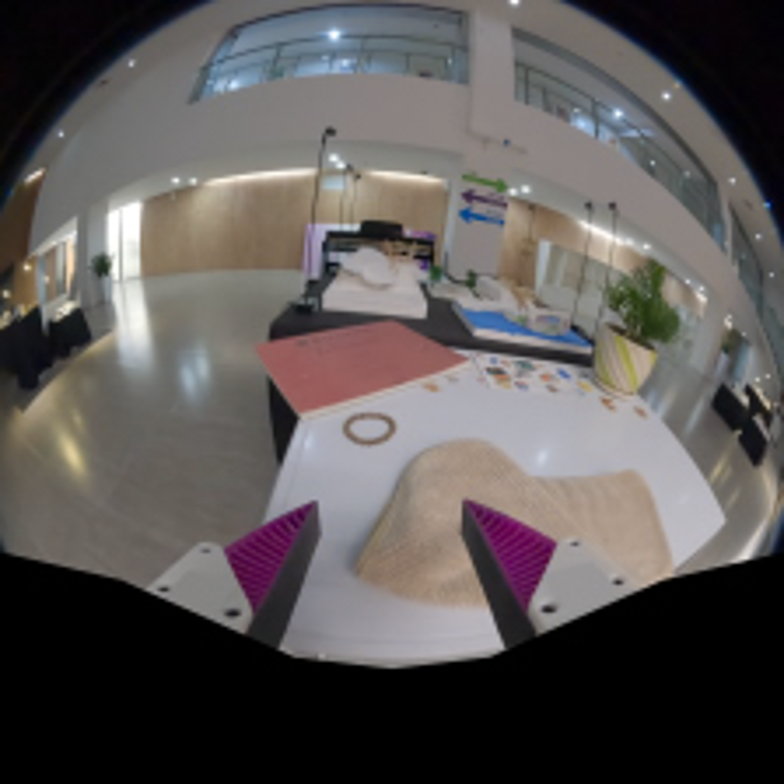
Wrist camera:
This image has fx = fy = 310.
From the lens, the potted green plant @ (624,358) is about 21.4 in away.
